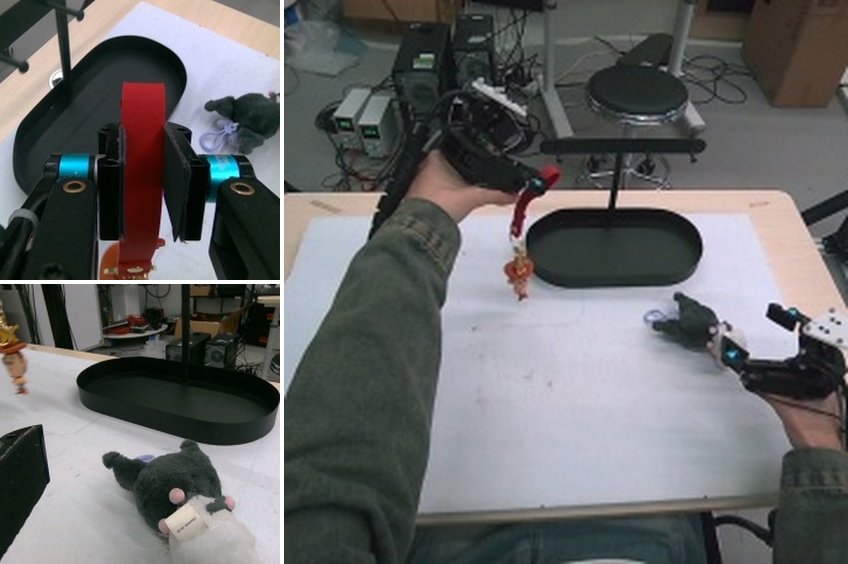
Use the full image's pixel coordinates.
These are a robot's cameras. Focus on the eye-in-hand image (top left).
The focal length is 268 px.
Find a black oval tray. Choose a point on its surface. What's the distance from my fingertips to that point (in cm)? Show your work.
Where the fingertips would meet: at (140, 147), depth ≈ 11.2 cm
Black oval tray: at (41, 137), depth ≈ 35.6 cm
Forward = object depth - fingertip depth = 35.6 - 11.2 = 24.4 cm
Right of the fingertips ≈ -10.9 cm
Down from the fingertips ≈ 0.2 cm
Total distance = sqrt(forward^2 + right^2 + down^2) = sqrt(24.4^2 + (-10.9)^2 + 0.2^2) = 26.7 cm
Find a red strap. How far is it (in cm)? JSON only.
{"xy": [141, 163], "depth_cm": 10.4}
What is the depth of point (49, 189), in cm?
7.9
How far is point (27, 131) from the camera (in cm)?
34.5
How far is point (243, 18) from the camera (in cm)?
53.5
